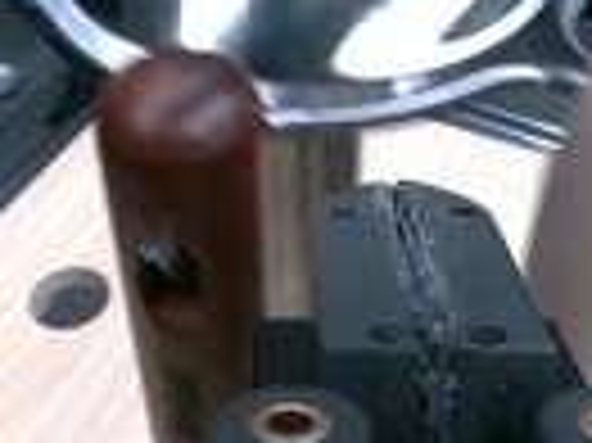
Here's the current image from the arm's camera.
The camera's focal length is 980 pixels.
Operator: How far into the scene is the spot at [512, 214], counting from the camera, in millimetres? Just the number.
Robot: 647
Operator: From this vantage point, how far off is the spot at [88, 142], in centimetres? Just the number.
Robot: 71
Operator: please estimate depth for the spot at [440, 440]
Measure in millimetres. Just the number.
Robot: 81
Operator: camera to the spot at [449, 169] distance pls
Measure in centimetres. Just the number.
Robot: 68
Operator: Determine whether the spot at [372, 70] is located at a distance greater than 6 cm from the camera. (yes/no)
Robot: Yes.
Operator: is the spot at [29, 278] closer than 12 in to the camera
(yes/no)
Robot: No.
